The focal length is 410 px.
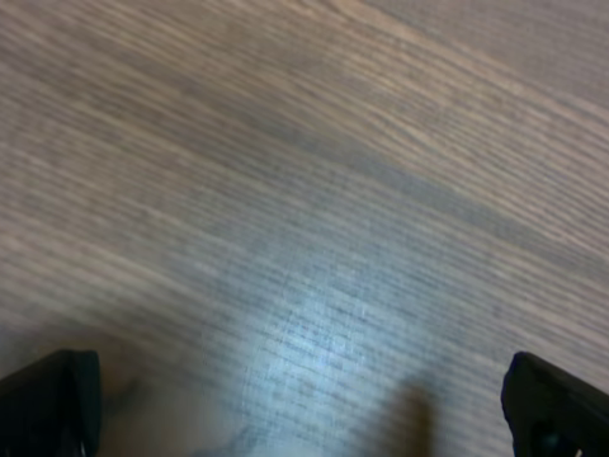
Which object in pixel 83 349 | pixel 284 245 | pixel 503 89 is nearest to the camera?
pixel 83 349

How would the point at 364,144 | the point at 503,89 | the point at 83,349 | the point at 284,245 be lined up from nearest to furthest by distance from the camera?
the point at 83,349, the point at 284,245, the point at 364,144, the point at 503,89

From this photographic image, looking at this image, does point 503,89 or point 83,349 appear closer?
point 83,349

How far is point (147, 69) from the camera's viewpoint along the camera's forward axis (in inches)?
5.32

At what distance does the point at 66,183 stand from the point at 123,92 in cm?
3.6

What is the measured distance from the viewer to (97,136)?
0.122 metres

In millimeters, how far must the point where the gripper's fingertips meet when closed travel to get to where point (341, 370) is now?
26

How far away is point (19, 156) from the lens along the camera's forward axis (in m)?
0.114

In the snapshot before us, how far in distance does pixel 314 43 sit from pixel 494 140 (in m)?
0.079

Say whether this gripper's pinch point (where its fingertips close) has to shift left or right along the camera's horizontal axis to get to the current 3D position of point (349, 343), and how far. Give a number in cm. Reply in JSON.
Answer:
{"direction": "right", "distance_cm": 1.8}

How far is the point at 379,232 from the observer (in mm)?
134

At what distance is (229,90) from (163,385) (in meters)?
0.095

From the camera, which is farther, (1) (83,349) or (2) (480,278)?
(2) (480,278)

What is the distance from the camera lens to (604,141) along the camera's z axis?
178 millimetres

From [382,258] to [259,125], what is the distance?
2.34 inches

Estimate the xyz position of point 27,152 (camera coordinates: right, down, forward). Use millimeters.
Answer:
(-80, -22, 115)

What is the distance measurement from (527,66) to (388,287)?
0.127 m

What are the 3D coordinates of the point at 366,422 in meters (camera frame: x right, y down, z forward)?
(0.017, 0.052, 0.112)

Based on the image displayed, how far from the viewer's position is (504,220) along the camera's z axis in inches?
5.85

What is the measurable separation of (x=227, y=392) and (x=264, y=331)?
18mm

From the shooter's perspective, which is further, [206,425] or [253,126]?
[253,126]

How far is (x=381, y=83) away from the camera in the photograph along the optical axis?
0.159 meters

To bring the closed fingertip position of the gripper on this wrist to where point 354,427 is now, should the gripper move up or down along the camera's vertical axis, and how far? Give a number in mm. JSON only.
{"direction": "down", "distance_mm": 19}

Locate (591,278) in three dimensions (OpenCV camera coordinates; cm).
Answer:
(10.1, 1.8, 14.9)

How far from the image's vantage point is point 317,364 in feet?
0.373

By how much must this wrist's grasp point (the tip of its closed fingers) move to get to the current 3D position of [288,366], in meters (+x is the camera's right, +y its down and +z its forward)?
(0.001, 0.003, 0.017)

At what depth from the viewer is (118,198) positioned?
0.117 metres
